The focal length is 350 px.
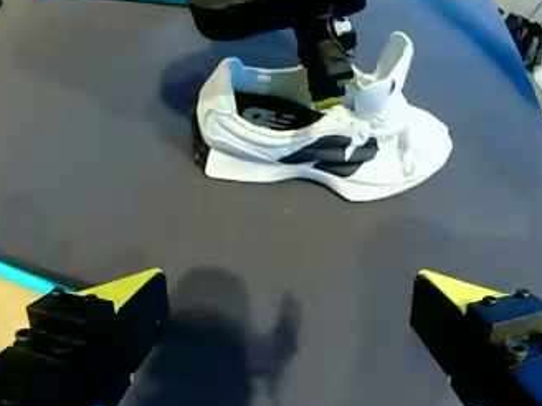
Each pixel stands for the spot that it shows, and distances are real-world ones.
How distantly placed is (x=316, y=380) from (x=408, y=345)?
10.6 cm

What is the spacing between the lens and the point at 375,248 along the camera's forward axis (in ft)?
1.200

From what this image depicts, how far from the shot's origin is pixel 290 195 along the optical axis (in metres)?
0.370

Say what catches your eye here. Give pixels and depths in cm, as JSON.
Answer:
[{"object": "shoe", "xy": [323, 134], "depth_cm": 29.5}]

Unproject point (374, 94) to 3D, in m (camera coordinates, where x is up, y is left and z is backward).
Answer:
(0.086, -0.084, -0.265)

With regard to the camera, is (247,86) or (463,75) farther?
(463,75)

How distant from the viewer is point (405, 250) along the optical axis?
37.0 cm

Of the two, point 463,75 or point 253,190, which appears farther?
point 463,75

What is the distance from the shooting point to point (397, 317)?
0.342 meters

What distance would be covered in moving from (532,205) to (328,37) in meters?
0.438

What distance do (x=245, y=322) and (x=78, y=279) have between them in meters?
0.166

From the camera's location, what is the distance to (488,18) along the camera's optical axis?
591 mm

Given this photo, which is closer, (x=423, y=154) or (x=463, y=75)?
(x=423, y=154)

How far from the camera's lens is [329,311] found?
335mm

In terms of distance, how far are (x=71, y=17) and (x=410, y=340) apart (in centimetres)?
61.5

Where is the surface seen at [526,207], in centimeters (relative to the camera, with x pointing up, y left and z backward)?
(-2.2, -37.5, -42.0)

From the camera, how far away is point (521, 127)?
1.568 feet

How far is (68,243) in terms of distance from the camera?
0.311 m
